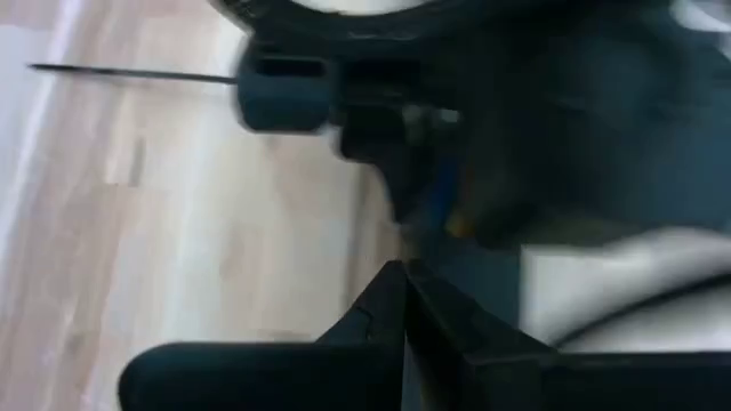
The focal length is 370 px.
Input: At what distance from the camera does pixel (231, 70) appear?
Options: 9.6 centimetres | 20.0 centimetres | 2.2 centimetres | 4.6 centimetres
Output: 20.0 centimetres
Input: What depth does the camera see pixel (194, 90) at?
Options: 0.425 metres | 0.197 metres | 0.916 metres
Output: 0.197 metres
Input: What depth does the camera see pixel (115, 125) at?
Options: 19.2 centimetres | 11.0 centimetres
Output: 19.2 centimetres
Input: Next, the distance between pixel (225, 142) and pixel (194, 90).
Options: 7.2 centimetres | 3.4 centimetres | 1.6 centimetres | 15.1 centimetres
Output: 3.4 centimetres
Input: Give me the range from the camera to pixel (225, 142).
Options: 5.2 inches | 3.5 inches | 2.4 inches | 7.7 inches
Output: 7.7 inches
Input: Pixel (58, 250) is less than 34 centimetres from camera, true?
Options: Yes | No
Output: Yes
